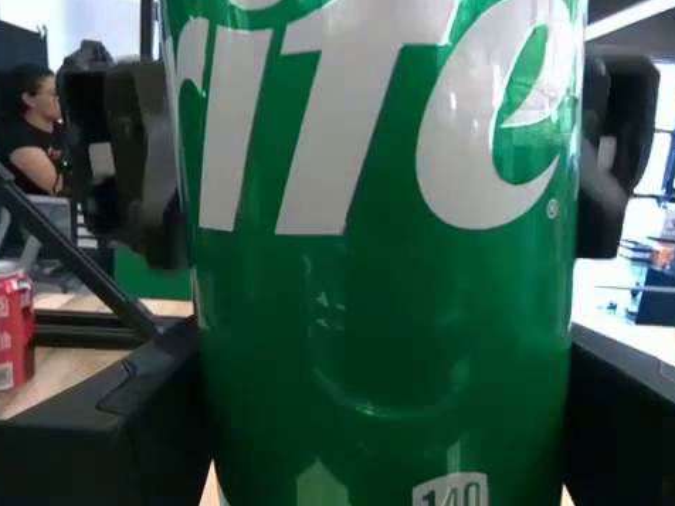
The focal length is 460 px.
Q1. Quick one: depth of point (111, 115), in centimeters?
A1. 13.5 centimeters

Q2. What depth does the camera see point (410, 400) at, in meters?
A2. 0.064 meters

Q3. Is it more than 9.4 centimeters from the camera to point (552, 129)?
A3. no

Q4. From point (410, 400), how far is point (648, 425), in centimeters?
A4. 3.5 centimeters

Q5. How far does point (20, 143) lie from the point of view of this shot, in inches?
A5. 68.1 inches

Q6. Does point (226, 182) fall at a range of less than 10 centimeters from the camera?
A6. yes

